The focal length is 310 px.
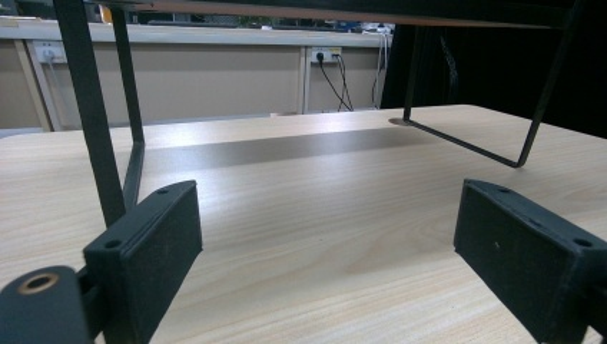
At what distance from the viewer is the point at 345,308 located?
13.6cm

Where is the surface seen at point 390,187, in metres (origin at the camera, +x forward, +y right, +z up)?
(0.248, 0.069, -0.011)

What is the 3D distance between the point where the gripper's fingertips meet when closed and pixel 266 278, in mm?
65

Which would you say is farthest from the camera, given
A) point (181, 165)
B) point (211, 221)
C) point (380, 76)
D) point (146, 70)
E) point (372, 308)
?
point (380, 76)

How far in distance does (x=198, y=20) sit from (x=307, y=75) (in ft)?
1.934

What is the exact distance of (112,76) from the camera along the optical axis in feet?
3.666

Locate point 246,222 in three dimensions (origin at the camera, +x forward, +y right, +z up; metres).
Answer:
(0.196, -0.036, -0.032)

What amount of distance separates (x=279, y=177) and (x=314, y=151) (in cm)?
6.9

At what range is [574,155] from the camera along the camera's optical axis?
335 mm

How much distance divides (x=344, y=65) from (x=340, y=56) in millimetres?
49

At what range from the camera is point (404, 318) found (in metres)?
0.132

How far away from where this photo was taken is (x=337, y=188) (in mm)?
243

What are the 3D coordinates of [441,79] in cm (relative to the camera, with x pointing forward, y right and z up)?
(114.1, 51.0, 34.3)

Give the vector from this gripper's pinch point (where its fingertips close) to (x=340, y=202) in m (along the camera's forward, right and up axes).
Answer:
(0.109, 0.017, -0.014)

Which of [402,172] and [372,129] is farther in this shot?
[372,129]

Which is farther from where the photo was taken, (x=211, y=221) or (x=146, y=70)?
(x=146, y=70)

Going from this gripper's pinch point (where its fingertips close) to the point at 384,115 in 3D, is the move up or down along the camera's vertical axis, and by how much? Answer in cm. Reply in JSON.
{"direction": "up", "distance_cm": 9.4}

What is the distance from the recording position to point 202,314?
5.17 inches

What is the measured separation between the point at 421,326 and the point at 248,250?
9.3 cm

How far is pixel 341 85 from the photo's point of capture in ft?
4.945

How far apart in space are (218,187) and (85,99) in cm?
11.8

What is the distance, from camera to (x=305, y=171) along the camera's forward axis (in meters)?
0.272

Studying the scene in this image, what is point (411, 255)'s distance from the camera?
0.171 meters

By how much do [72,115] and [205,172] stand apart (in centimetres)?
122.7

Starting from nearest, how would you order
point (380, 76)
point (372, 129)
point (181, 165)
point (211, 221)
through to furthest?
point (211, 221) → point (181, 165) → point (372, 129) → point (380, 76)

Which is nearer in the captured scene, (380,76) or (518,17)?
(518,17)

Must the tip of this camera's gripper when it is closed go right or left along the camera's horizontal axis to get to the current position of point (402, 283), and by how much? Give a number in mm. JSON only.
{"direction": "right", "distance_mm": 39}
